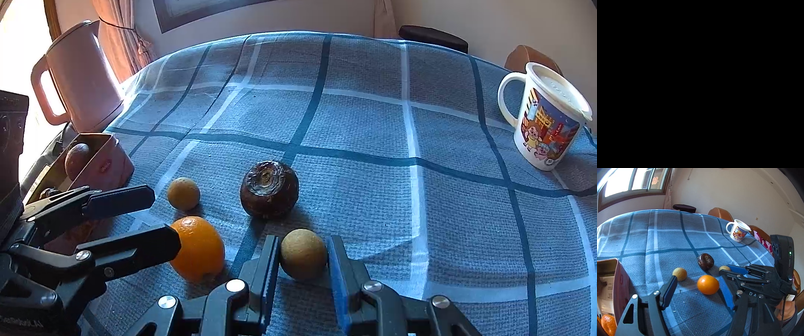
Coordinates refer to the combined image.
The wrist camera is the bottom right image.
Q: Camera distance of the blue checked tablecloth located at 664,240? Give it in centimetres.
A: 21.0
Q: How far is it from the blue checked tablecloth located at 664,240 over to the dark brown round fruit located at 706,262? Give it in centimetres.
A: 13.4
Q: Give an estimate of the distance between the surface at 655,198 and the surface at 696,189. Give it in centimetres.
A: 115.9
Q: What's farther from the viewpoint: the surface at 712,218 or the dark brown round fruit located at 706,262?
A: surface at 712,218
Q: Is the surface at 655,198 more in the foreground than the surface at 723,248? True or false?
A: false
Q: Distance between the surface at 723,248 and the surface at 654,239 please
Give it in centimetres.
A: 23.1
Q: The surface at 665,197 is how far from the surface at 690,323? Give it in centimetres.
A: 242.7
Q: What's the camera's distance to the surface at 654,239? Give it in centimetres.
A: 20.2
